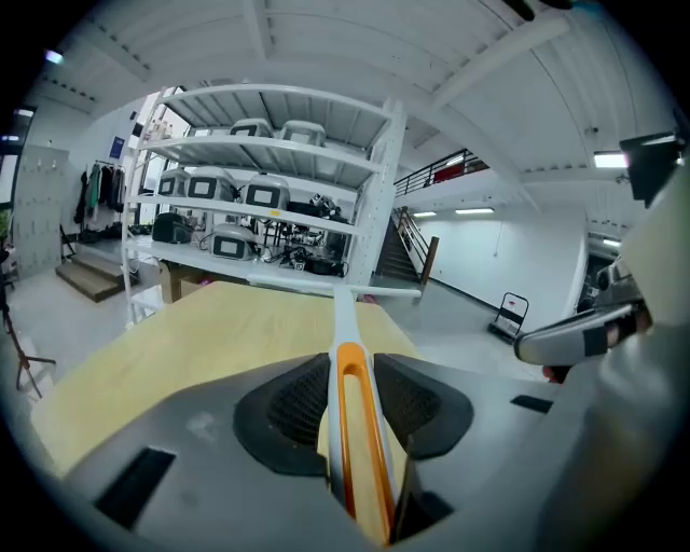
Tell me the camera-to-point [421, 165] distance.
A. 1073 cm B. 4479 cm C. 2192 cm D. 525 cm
D. 525 cm
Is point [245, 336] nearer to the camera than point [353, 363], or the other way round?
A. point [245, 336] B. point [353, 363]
B. point [353, 363]
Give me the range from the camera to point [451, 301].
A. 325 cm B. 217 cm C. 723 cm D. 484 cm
A. 325 cm
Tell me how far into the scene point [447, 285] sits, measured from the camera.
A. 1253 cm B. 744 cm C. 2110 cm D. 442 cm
D. 442 cm
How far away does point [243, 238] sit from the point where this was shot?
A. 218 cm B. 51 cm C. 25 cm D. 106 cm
D. 106 cm
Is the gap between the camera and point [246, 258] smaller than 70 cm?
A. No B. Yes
A. No
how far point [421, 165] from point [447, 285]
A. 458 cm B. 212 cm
A. 458 cm
